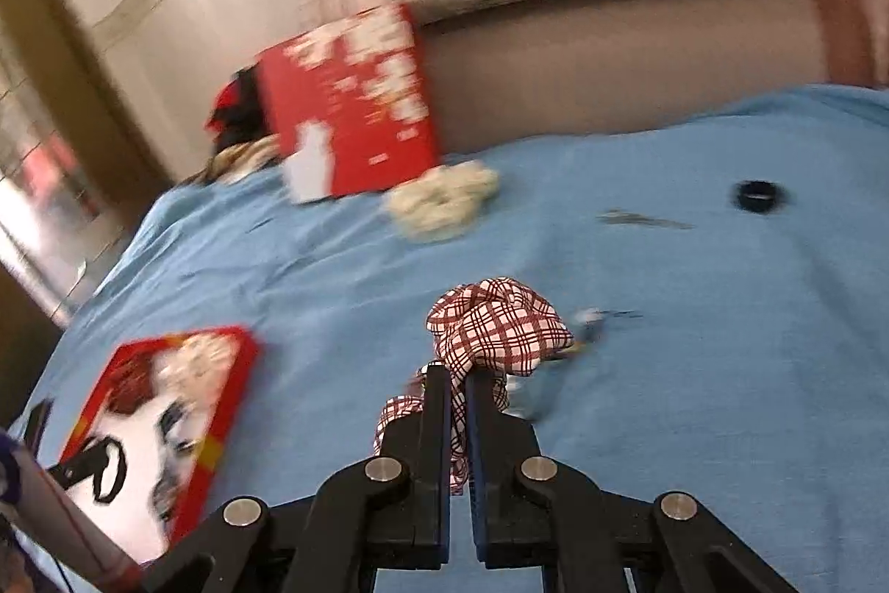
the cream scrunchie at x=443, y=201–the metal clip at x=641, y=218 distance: 20.6cm
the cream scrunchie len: 12.2cm
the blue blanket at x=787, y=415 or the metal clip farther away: the metal clip
